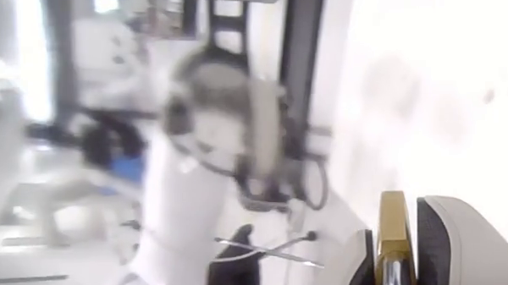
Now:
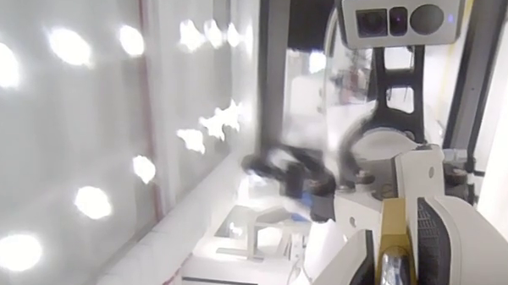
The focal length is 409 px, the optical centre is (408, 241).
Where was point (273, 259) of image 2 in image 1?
[83, 243]
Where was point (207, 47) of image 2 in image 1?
out of view
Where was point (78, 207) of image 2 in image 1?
out of view
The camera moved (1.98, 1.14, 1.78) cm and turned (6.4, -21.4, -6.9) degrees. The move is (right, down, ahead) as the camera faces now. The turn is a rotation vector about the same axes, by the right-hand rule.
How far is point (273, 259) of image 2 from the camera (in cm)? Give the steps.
In image 1: (83, 243)
Lens distortion: too large to triangulate
Depth ≈ 559.1 cm
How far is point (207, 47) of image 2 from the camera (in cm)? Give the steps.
In image 1: out of view, so can't triangulate
Depth ≈ 512.1 cm
